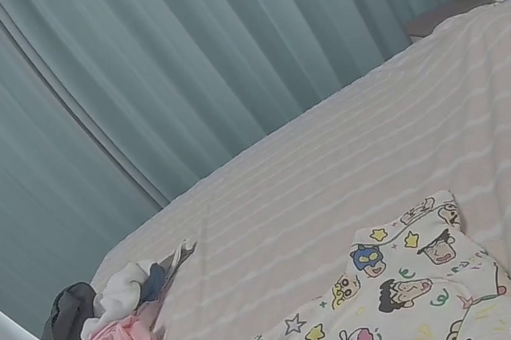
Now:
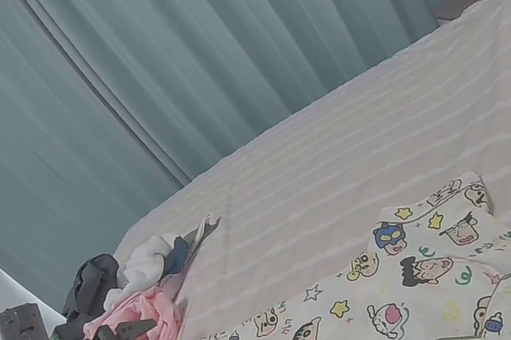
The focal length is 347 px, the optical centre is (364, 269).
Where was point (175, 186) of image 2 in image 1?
[154, 210]
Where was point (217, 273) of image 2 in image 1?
[193, 300]
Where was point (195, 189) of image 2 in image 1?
[172, 213]
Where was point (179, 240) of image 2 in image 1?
[155, 266]
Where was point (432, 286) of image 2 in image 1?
[407, 309]
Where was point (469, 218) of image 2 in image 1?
[446, 236]
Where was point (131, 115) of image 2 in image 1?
[108, 138]
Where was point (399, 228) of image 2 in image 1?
[375, 249]
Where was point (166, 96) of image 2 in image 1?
[142, 118]
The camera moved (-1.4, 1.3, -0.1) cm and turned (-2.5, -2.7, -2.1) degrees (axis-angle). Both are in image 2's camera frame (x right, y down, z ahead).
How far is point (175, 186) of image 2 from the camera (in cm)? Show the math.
Same point in image 1: (154, 210)
Lens distortion: too large to triangulate
Estimated depth: about 158.3 cm
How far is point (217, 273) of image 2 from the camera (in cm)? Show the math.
Same point in image 1: (193, 300)
Lens distortion: too large to triangulate
Estimated depth: about 64.7 cm
